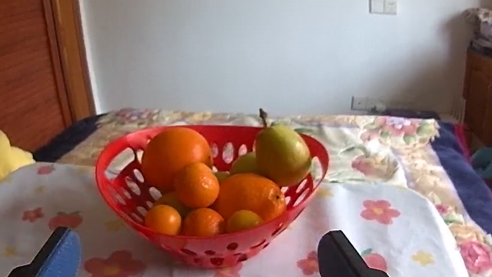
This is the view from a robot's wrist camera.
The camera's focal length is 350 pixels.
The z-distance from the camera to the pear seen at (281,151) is 345 millimetres.
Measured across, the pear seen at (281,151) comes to 66 millimetres.
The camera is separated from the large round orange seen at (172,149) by 378 millimetres.
